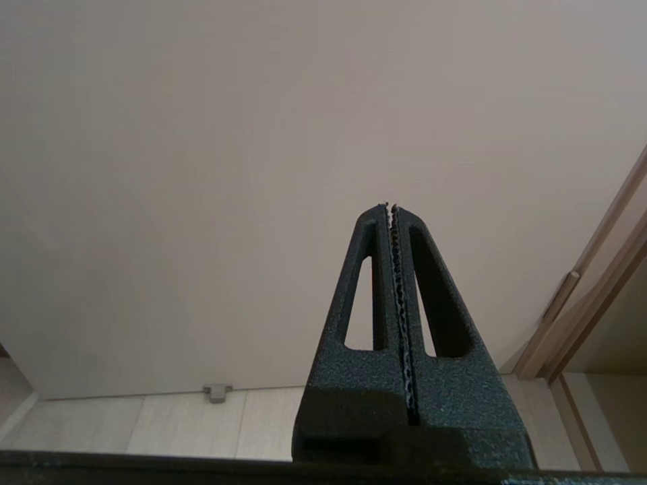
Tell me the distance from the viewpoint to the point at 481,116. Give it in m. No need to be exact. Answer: 0.49 meters
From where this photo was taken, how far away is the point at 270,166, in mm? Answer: 526 millimeters
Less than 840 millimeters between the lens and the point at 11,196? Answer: Yep
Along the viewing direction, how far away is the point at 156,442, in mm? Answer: 800 millimeters
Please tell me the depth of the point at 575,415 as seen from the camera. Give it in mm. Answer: 786 millimeters
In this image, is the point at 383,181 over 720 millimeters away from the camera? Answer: Nope
